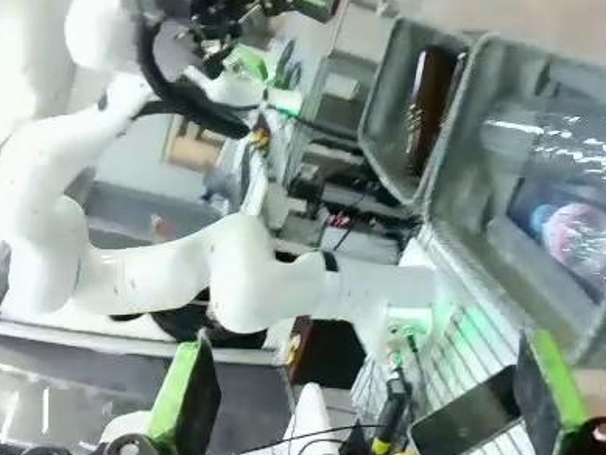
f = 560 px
additional distance the point at x=50, y=81 beyond the point at x=144, y=385 (centimetres): 119
the point at x=581, y=139 depth (centimetres): 49
the point at x=13, y=320 distance from lens (centimetres): 322
farther from camera (the point at x=236, y=421 vs the point at x=281, y=130): point at x=236, y=421
distance from camera to the point at x=327, y=440 (centimetres): 113
the point at x=581, y=139 to the point at x=327, y=440 straight line (centimetres): 86
